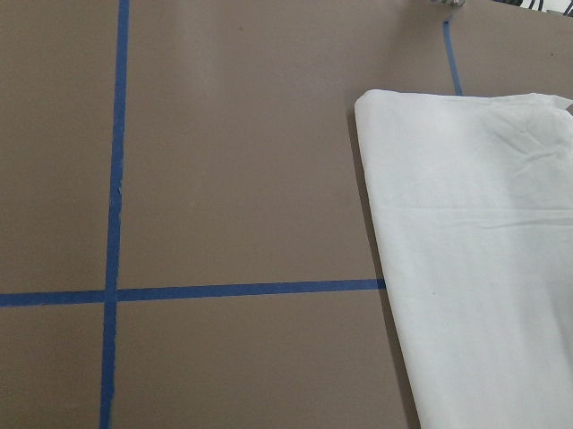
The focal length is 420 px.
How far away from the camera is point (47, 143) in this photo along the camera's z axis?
0.36 meters

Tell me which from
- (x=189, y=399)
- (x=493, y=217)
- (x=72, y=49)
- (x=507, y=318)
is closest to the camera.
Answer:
(x=189, y=399)

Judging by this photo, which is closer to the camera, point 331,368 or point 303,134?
point 331,368

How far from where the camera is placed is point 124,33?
41.3cm

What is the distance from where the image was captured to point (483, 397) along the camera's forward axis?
1.314 ft

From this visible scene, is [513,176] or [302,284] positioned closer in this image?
[302,284]

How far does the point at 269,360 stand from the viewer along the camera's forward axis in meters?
0.36

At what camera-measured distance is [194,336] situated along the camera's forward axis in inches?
13.70

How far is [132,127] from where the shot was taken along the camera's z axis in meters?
0.39

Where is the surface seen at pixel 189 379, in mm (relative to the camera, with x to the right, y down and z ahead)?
(-79, 132, 337)

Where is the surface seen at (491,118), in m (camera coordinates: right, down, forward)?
(0.254, -0.123, 0.518)

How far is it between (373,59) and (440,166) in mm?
152

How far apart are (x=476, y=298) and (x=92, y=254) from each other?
1.221 ft

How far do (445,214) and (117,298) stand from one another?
1.117 feet

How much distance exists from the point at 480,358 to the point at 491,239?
0.432 feet

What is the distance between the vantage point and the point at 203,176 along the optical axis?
0.39 meters

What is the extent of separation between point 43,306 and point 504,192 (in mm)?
487

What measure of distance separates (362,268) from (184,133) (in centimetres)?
21.7

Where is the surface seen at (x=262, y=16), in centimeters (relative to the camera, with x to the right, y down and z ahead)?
(-2.7, -22.6, 46.9)

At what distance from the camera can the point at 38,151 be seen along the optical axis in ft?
1.17

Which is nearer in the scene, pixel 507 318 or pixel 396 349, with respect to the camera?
pixel 396 349

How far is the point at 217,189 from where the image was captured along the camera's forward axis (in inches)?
15.44

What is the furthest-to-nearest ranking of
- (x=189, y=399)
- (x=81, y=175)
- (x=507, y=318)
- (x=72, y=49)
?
(x=507, y=318)
(x=72, y=49)
(x=81, y=175)
(x=189, y=399)
